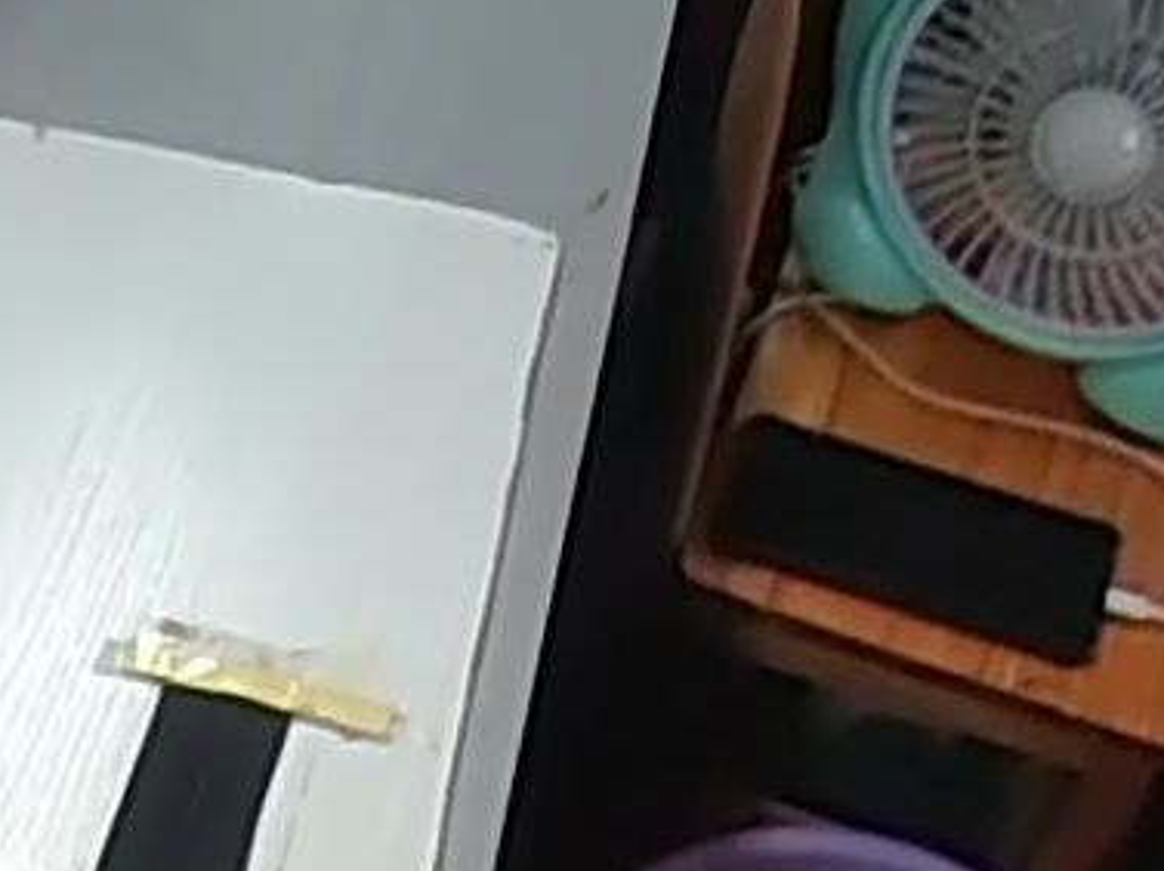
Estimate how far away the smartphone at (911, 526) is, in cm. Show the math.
Edge pixels: (711, 480), (1106, 609)
Actual size across the view ≈ 17.9 cm
Apparent size = √((1106 - 711)² + (609 - 480)²) = 416 px
Focal length ≈ 2310 px
Depth = focal length · actual size / apparent size = 2310 · 17.9 / 416 = 99.4 cm
